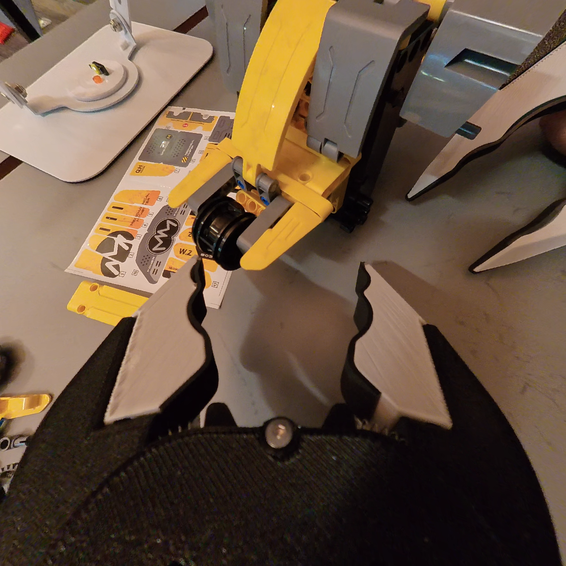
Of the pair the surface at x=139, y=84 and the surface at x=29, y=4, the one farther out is the surface at x=29, y=4.
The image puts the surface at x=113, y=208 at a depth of 204 millimetres.
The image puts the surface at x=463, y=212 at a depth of 178 millimetres.
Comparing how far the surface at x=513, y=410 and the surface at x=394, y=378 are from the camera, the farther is the surface at x=513, y=410.
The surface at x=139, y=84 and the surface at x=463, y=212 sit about 339 millimetres from each other.
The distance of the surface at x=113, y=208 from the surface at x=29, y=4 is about 2060 millimetres.
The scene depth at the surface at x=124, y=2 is 238 millimetres.
